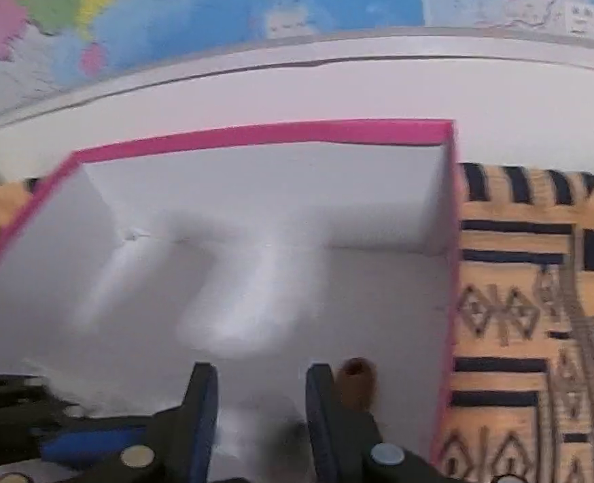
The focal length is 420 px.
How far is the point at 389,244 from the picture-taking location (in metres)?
0.29

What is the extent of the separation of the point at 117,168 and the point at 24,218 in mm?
84

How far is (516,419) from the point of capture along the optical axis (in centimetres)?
19.3

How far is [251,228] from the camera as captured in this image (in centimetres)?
31.7

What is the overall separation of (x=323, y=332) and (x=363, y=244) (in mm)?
71

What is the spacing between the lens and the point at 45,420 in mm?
110

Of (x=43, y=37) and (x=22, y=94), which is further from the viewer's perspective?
(x=22, y=94)

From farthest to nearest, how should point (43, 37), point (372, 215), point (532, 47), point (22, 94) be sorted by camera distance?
point (22, 94) → point (43, 37) → point (372, 215) → point (532, 47)

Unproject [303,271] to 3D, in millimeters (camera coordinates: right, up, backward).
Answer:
(5, -21, -299)

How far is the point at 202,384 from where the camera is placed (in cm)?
10.2

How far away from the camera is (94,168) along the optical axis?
0.32 meters

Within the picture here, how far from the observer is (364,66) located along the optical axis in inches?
10.12

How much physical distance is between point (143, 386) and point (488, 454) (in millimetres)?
219

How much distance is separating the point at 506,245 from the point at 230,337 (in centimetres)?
19.6

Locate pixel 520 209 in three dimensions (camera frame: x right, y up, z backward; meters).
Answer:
(0.144, 0.022, -0.240)

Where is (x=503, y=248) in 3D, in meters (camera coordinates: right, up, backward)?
(0.139, -0.003, -0.257)

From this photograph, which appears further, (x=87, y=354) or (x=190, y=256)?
(x=190, y=256)

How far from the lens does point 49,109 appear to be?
0.38 metres

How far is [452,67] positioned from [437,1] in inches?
1.71

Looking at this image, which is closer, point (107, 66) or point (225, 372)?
point (225, 372)

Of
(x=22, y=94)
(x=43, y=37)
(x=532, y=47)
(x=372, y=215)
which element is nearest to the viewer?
(x=532, y=47)

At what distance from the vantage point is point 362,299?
0.27 metres

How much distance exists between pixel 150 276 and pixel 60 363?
0.346ft
